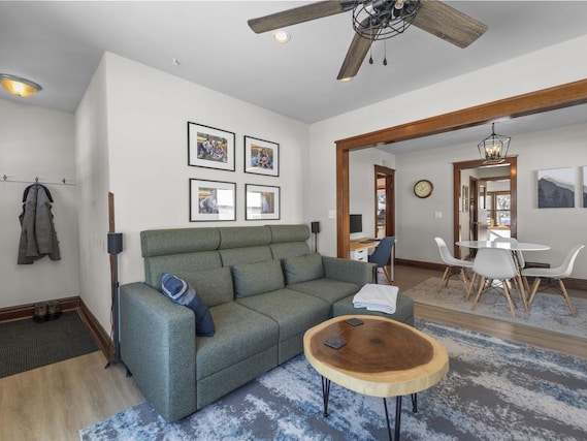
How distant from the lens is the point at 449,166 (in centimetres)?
564

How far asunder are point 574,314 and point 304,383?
3.40m

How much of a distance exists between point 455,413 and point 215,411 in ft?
4.83

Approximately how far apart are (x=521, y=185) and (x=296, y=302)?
4.85 m

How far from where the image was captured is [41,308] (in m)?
3.16

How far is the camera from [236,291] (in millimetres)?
2575

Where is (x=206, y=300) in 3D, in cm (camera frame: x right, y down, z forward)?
(-73, 67, 229)

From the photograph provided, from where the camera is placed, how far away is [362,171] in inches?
205

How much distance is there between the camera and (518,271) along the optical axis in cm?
345

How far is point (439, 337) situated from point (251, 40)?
3.15 metres

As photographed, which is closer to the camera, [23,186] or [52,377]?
[52,377]

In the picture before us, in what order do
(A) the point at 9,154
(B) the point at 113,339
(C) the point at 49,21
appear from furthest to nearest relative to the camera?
(A) the point at 9,154 → (B) the point at 113,339 → (C) the point at 49,21

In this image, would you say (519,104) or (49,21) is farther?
(519,104)

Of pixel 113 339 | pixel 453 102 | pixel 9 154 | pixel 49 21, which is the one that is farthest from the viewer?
pixel 9 154

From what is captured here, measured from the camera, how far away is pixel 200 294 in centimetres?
226

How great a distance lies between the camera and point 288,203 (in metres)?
3.78

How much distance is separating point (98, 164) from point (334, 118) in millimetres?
2841

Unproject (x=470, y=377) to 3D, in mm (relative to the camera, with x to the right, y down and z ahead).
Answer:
(1315, 1163, 1995)

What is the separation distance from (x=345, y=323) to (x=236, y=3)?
2218 mm

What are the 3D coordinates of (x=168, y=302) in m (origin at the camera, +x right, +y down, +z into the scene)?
(-0.82, 0.54, 1.79)

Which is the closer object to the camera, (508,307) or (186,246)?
(186,246)

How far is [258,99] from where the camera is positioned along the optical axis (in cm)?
320

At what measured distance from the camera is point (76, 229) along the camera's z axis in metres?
3.67
